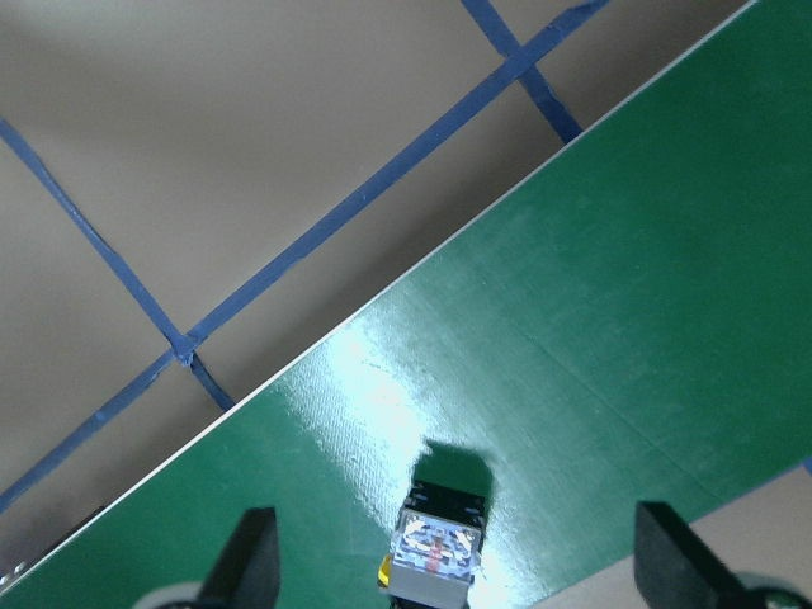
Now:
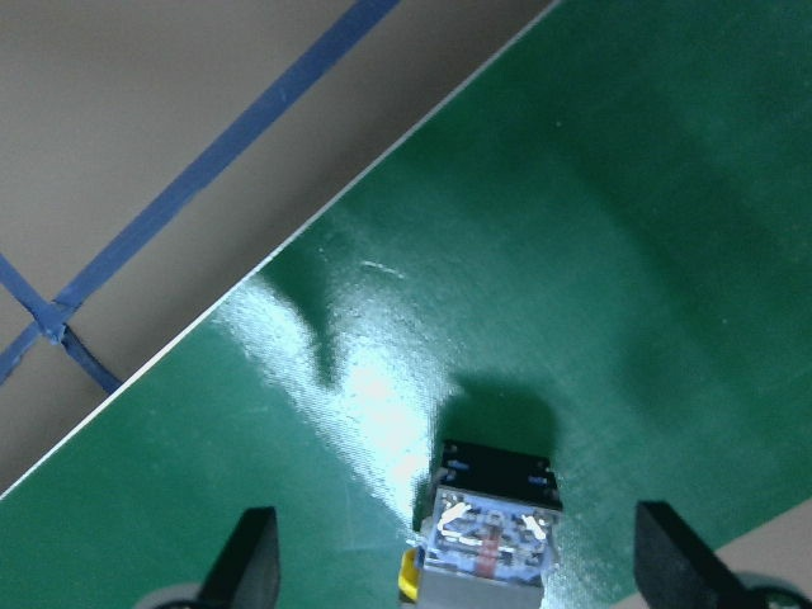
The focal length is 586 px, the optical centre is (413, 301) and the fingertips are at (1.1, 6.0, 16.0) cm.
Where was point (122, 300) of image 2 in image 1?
[236, 336]
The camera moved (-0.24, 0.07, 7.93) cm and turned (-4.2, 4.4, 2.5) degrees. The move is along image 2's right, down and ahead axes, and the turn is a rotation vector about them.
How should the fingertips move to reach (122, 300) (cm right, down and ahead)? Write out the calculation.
In image 1: (236, 336)
Lens distortion: small
Without the rotation = (236, 336) rotated by (4.2, -4.4, -2.5) degrees = (187, 302)
Parallax in x = 187 - 122 = 65 px
Pixels from centre = 187 - 413 = -226 px
Depth = (focal length * move right - pixels from centre * move ahead) / parallax = (586 * (-0.24) - (-226) * 7.93) / 65 = (-140.64 - (-1792.18)) / 65 = 1651.54 / 65 = 25.4 cm
Right of the camera = (x - centre x) * depth / focal length = (122 - 413) * 25.4 / 586 = -12.6 cm
Down from the camera = (y - centre y) * depth / focal length = (300 - 301) * 25.4 / 586 = 0.0 cm
Offset = (right, down, depth) - fingertips = (-12.6, 0.0, 25.4) - (1.1, 6.0, 16.0) = (-13.7, -6.0, 9.4) cm
Would the fingertips close on that exact spot? no
